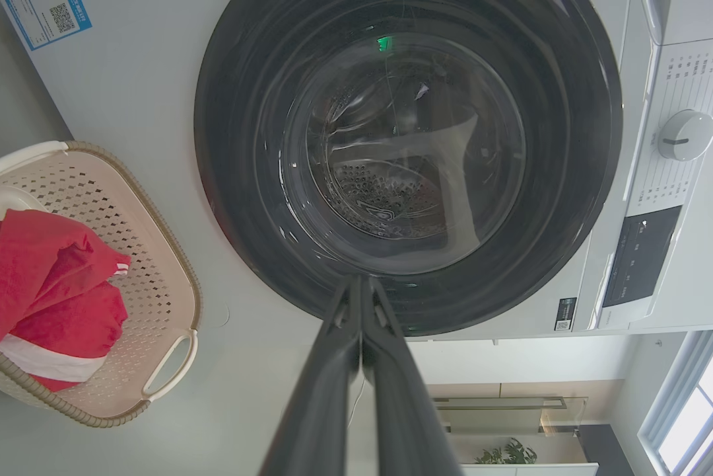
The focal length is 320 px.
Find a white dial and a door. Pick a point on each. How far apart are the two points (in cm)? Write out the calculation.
White dial: pixel (685, 135), depth ≈ 30.4 cm
Door: pixel (241, 166), depth ≈ 37.2 cm
Gap across the image ≈ 45.9 cm
Depth gap = 37.2 - 30.4 = 6.8 cm
Straight-line distance = √(gap across the image² + depth gap²) = √(45.9² + 6.8²) = 46.4 cm
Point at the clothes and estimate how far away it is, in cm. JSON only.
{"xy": [49, 277], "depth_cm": 29.7}
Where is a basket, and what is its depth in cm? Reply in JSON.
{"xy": [162, 264], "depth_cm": 44.0}
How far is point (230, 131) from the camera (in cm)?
35.4
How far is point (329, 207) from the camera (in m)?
0.46
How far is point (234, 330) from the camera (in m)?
0.56
